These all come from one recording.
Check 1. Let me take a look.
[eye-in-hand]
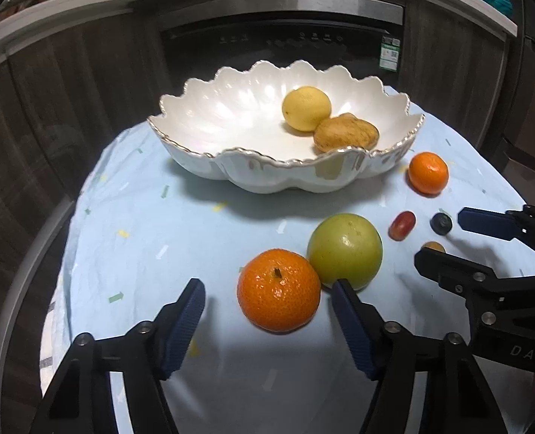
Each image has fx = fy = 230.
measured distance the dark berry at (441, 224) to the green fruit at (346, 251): 0.11 m
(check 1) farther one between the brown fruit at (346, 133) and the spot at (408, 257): the brown fruit at (346, 133)
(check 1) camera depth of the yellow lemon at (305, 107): 0.23 m
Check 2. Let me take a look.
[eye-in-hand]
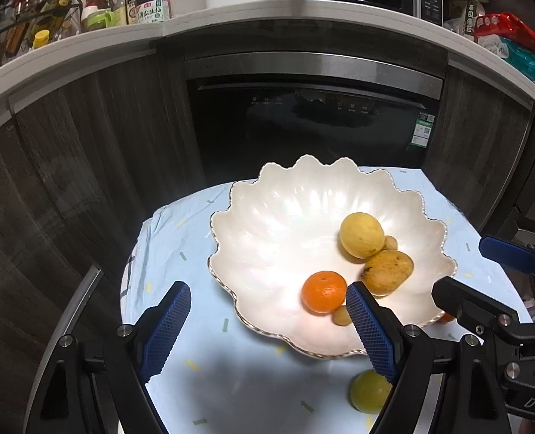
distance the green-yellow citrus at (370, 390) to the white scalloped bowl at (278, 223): 0.23 m
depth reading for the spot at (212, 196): 0.38 m
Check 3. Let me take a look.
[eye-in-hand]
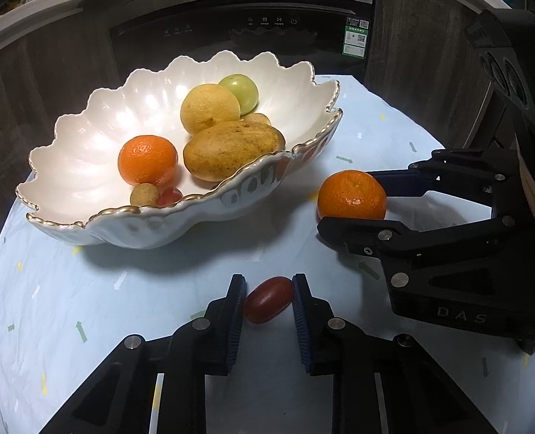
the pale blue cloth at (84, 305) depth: 0.11 m
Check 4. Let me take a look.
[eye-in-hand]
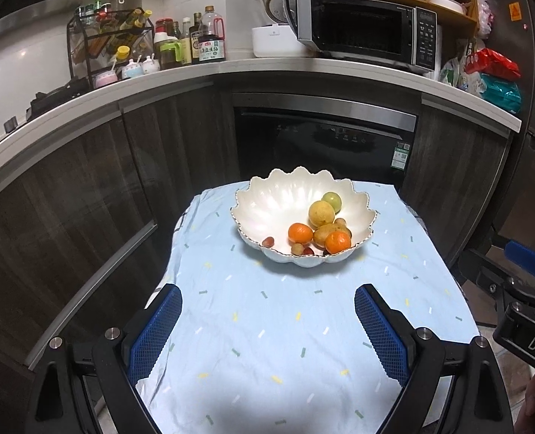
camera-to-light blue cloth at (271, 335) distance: 0.30 m
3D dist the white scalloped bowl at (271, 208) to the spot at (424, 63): 0.71 m
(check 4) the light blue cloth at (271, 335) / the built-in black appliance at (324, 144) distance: 0.57 m
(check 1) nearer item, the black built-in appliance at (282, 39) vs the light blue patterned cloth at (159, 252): the light blue patterned cloth
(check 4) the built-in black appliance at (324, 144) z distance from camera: 0.68 m
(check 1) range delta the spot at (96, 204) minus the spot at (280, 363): 0.09 m
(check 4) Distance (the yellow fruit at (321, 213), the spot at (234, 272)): 0.20 m
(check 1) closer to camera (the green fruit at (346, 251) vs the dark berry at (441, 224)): the green fruit
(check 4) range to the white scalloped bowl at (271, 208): 0.52 m
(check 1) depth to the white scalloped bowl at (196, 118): 0.25 m
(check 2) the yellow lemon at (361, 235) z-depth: 0.24 m
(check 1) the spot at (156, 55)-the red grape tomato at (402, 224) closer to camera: the red grape tomato at (402, 224)
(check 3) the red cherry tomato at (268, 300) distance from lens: 0.11 m
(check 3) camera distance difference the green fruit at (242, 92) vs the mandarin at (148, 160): 0.07 m
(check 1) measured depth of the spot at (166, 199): 0.20 m
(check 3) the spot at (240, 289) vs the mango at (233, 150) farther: the mango at (233, 150)
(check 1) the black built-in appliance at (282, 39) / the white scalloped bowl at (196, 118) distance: 0.34 m
